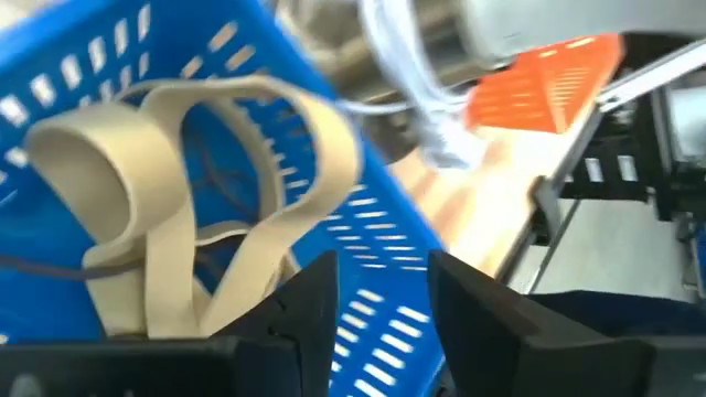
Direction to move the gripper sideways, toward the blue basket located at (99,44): left.
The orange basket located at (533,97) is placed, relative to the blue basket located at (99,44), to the right in this shot.
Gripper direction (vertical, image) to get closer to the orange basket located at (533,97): up.
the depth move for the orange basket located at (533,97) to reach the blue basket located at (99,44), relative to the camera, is closer
